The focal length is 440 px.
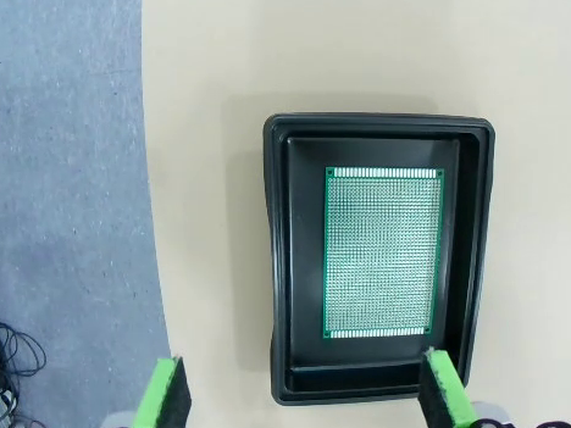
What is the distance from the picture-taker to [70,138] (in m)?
1.115

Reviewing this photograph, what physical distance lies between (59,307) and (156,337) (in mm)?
325

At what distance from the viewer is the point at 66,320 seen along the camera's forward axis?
4.001 ft

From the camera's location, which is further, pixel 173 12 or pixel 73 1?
pixel 73 1

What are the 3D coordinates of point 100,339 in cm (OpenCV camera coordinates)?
(-57.0, 38.0, 123.4)

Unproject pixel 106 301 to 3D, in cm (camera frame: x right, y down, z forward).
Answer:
(-52.8, 25.4, 120.9)

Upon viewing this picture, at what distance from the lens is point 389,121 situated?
9.53 inches

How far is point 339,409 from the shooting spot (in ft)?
1.034

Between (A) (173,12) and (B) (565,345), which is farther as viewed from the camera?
(B) (565,345)

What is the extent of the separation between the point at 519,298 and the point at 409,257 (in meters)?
0.103

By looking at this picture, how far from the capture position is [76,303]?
3.966 feet

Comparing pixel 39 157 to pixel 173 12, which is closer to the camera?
pixel 173 12

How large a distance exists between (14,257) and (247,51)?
1245mm

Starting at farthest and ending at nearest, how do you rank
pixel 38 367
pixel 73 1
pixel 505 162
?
pixel 38 367, pixel 73 1, pixel 505 162

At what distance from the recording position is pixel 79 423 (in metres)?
1.297

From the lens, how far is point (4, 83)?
107.4cm

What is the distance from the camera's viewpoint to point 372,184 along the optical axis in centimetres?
27.8

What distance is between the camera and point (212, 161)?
27.6cm

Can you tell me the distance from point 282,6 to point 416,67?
0.095 metres

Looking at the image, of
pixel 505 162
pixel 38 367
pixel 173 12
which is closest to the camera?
pixel 173 12

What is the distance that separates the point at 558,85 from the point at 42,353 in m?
1.495

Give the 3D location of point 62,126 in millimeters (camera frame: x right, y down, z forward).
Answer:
(-621, -247, 1108)

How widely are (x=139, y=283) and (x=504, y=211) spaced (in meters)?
1.095
